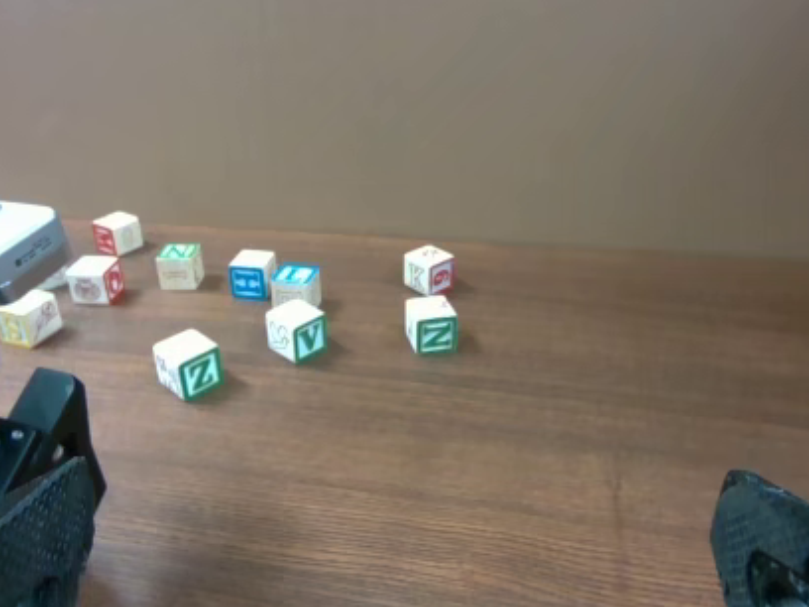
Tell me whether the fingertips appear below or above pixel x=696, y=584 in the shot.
Above.
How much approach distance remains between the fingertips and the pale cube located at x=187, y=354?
About 272 mm.
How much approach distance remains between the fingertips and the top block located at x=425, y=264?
About 407 mm.
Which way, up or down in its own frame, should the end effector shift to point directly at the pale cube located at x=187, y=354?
Down.
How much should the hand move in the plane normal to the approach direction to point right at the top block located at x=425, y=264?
14 mm right and 147 mm down.
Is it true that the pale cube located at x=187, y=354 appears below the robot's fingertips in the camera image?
No.
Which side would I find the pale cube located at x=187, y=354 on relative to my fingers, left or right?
Left.
